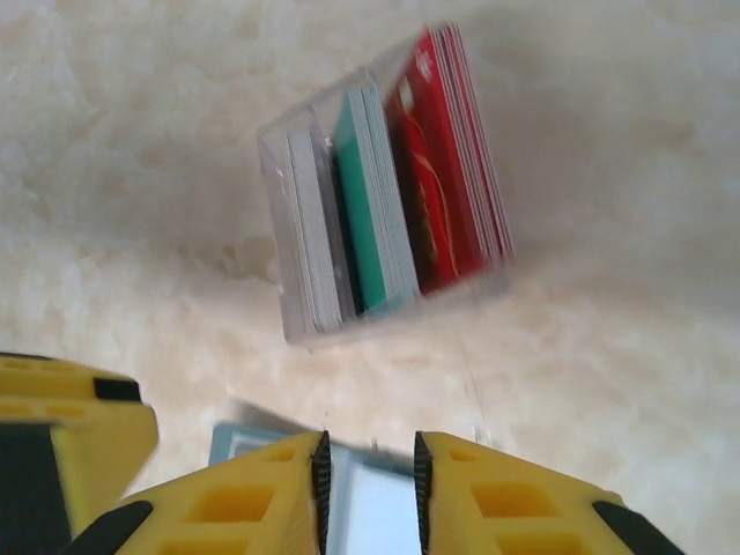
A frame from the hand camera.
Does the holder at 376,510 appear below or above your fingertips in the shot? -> Below.
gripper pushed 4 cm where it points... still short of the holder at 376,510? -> Yes.
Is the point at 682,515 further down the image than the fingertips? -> Yes.
